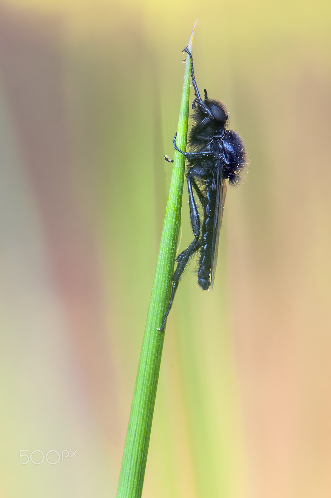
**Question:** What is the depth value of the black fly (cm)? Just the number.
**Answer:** 2.0

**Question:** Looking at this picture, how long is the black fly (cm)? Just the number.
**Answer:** 1.5

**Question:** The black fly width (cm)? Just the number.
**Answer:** 0.4

